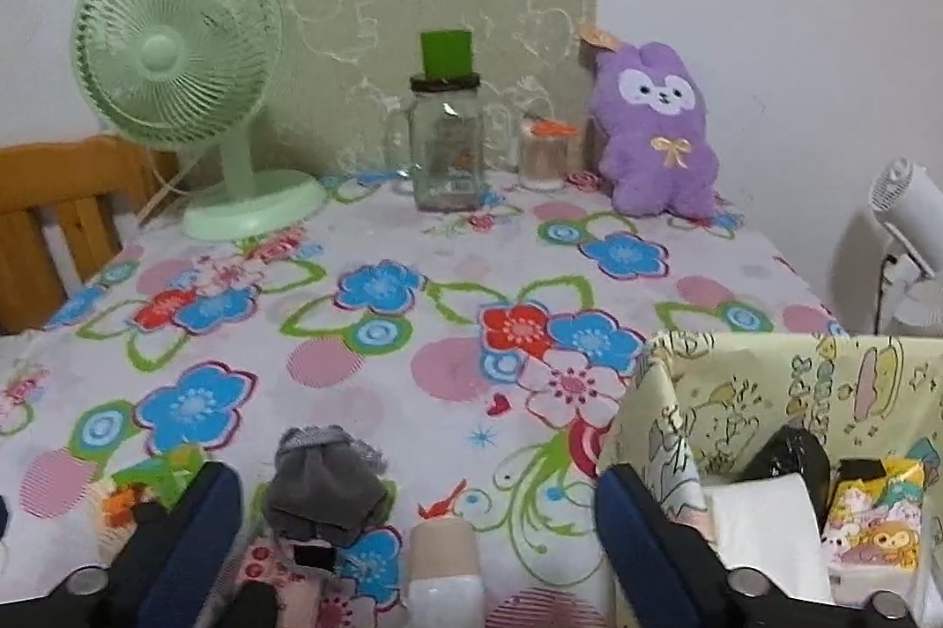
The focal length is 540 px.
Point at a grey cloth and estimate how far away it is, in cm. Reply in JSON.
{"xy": [325, 492], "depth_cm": 23.1}
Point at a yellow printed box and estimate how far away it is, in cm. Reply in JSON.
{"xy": [708, 401], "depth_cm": 20.6}
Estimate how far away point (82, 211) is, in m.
0.70
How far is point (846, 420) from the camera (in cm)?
19.9
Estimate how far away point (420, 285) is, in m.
0.44
